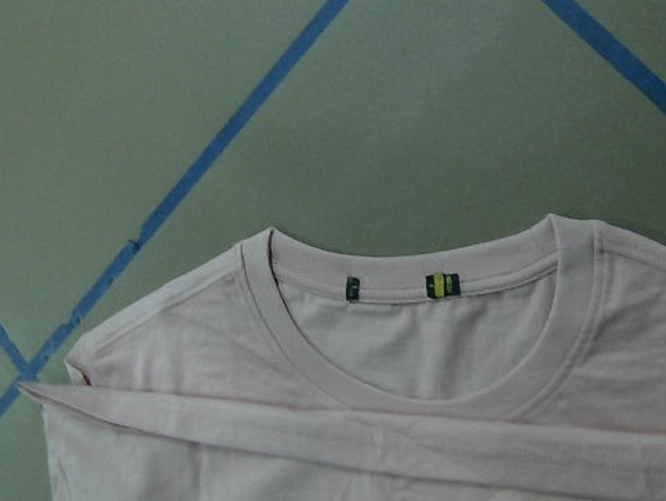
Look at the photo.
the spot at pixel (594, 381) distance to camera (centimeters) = 29.4
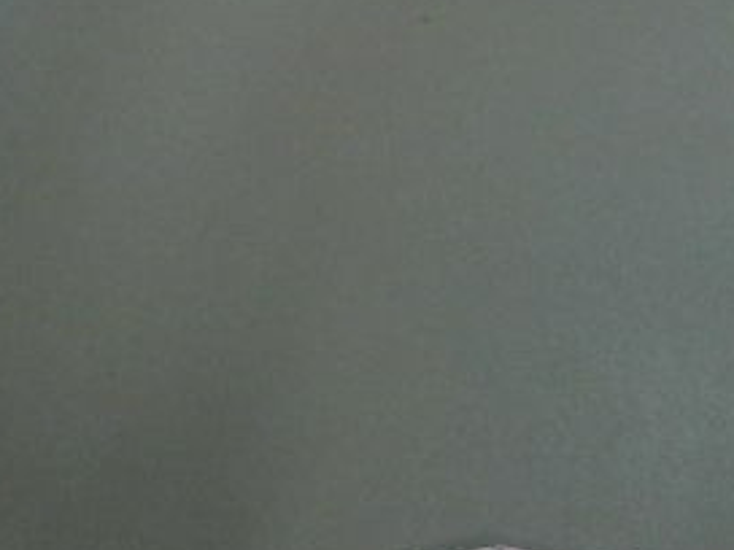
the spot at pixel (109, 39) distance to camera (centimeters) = 29.9
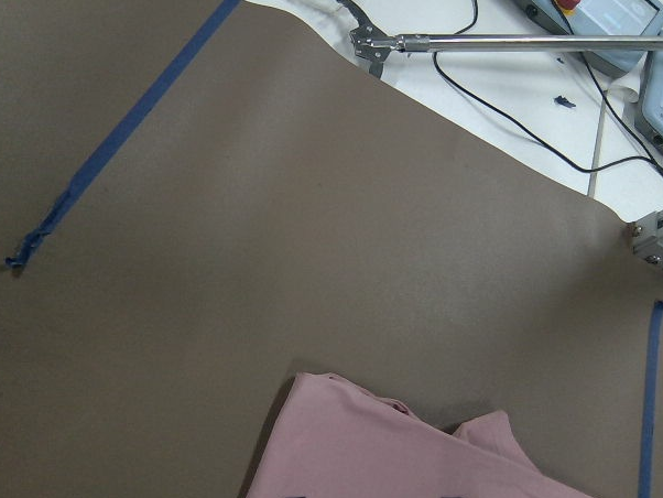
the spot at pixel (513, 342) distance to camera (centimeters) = 34.4
